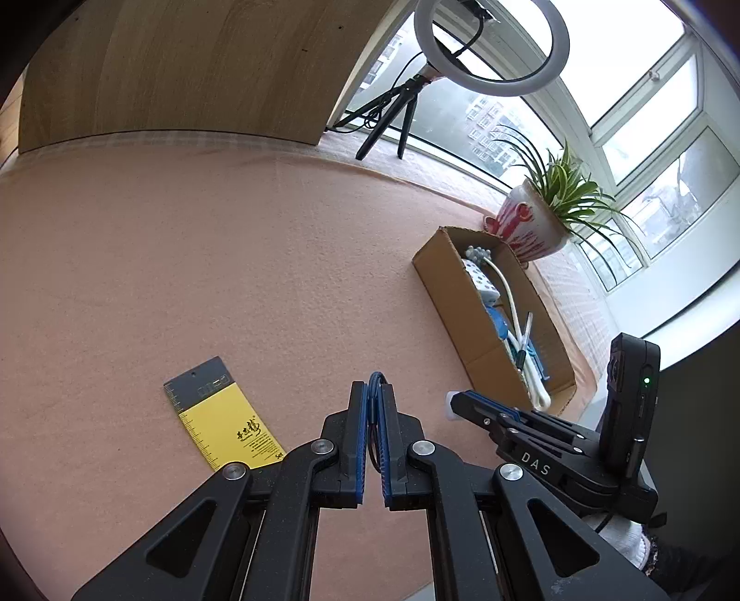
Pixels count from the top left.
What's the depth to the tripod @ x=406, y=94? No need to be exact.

0.39m.

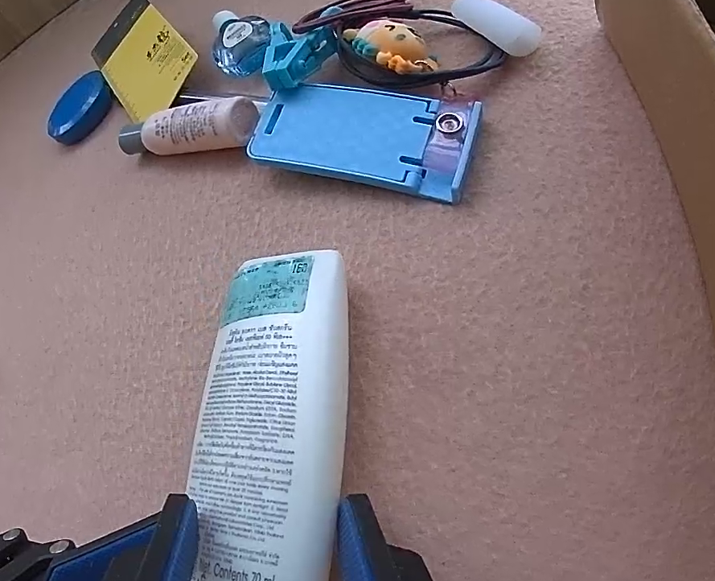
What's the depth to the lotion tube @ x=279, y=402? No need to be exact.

0.12m.

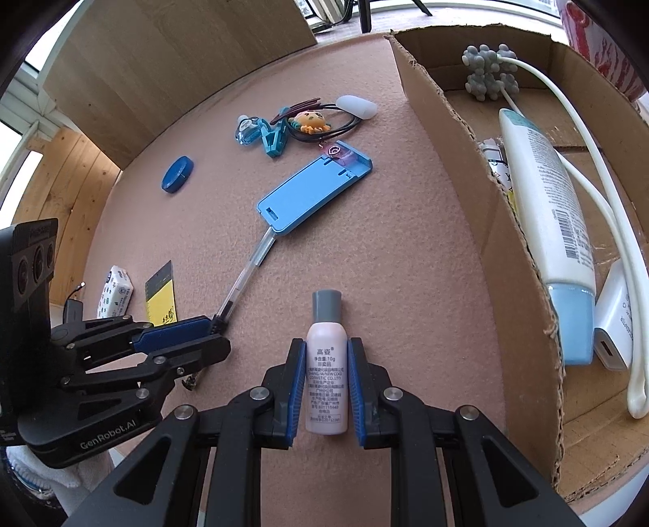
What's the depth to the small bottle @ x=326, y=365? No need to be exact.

0.11m.

